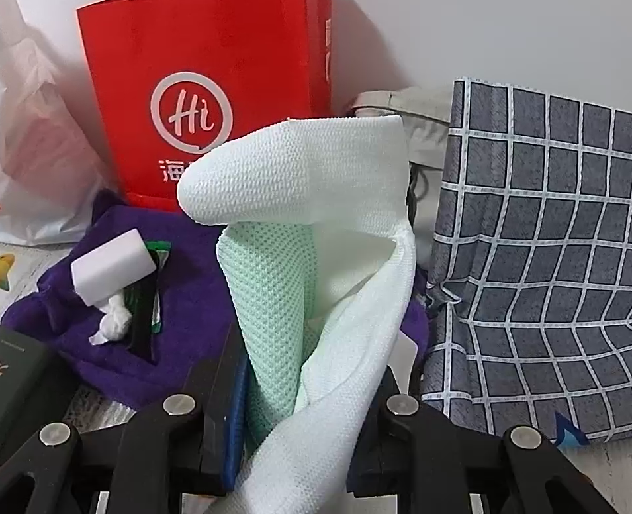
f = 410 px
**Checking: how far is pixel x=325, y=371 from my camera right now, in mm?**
90

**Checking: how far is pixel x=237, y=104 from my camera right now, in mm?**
340

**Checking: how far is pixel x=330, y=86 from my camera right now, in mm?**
403

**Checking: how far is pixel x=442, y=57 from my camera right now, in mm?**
399

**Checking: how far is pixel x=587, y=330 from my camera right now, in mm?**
344

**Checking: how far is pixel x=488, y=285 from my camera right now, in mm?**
338

